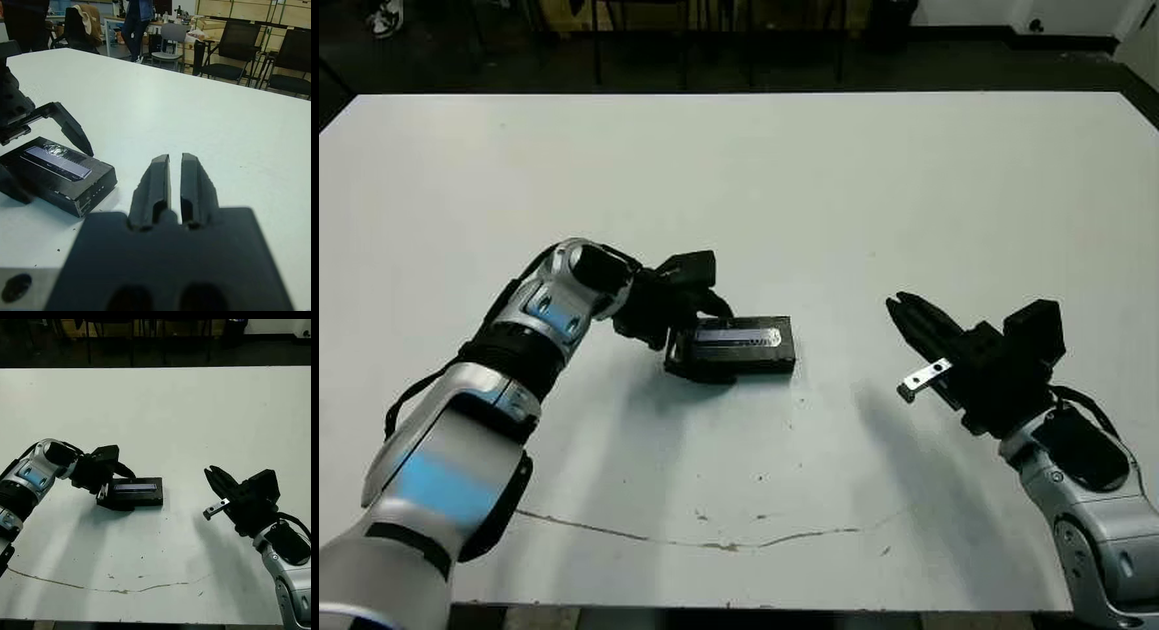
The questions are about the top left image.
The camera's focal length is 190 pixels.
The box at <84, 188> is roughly 6 centimetres across.
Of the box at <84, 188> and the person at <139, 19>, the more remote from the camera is the person.
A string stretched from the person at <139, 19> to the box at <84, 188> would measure 383 centimetres.
